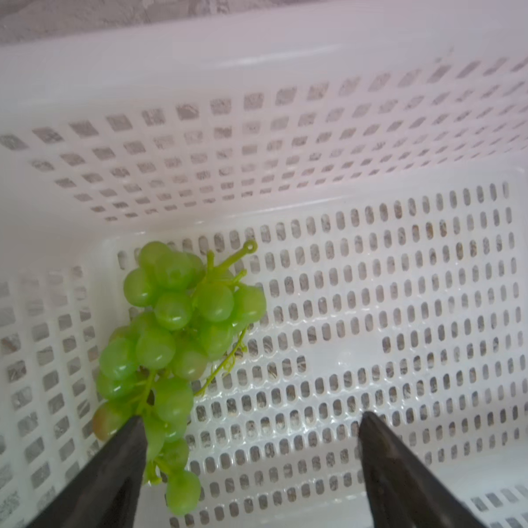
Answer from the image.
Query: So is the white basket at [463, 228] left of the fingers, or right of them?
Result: Confirmed: right.
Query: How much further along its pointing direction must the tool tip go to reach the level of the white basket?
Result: 117 mm ahead.
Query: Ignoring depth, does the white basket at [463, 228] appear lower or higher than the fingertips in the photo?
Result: The white basket at [463, 228] is higher in the photo.
